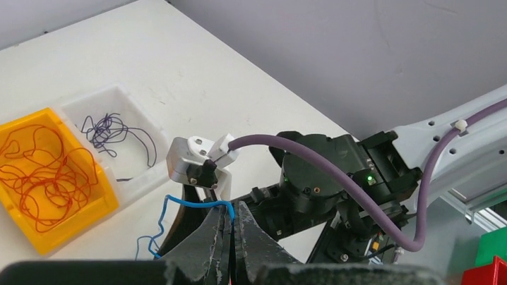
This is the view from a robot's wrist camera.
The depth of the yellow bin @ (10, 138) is 43.7 cm.
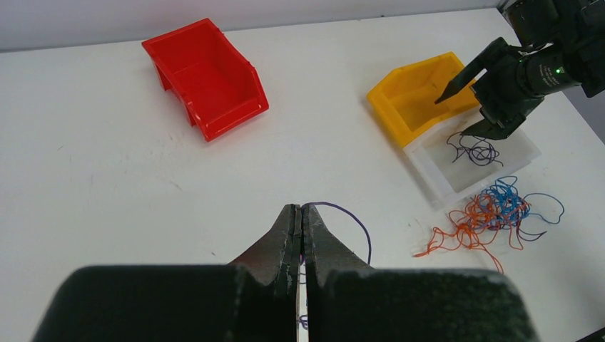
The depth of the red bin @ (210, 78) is 56.0 cm.
